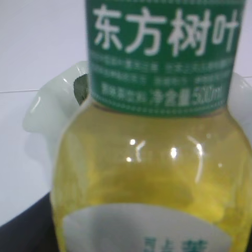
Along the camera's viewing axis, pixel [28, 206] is 22.4 cm out.
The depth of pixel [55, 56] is 47.1 cm.
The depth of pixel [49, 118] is 24.3 cm.
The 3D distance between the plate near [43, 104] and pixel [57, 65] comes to 20.6 cm.
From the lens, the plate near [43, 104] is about 25.1 cm away.
